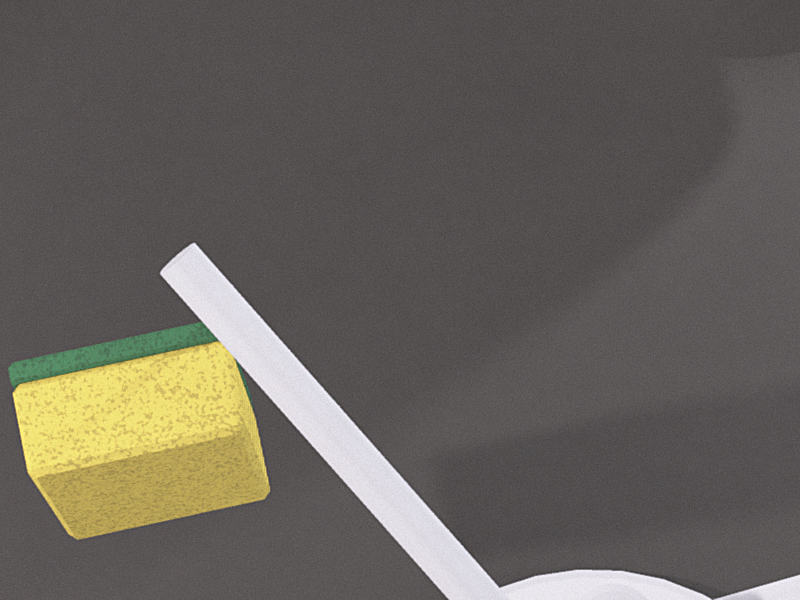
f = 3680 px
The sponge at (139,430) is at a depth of 98.3 cm.
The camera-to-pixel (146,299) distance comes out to 120.8 cm.
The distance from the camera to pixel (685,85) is 121.9 cm.
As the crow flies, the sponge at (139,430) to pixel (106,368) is 2.0 cm.
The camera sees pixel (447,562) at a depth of 96.0 cm.
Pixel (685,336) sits 119.8 cm from the camera.
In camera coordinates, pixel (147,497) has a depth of 103.5 cm.
